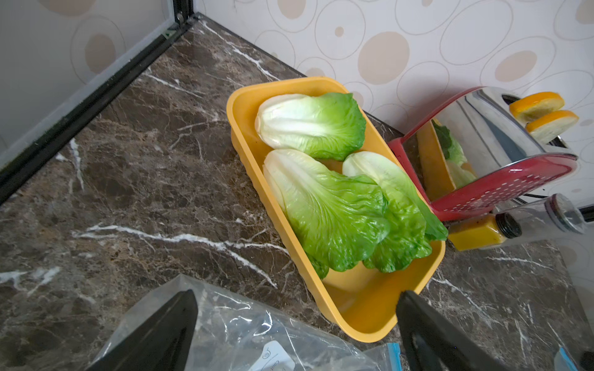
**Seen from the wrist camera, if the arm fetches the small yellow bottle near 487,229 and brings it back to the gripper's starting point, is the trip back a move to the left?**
yes

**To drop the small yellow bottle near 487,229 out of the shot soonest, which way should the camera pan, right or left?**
left

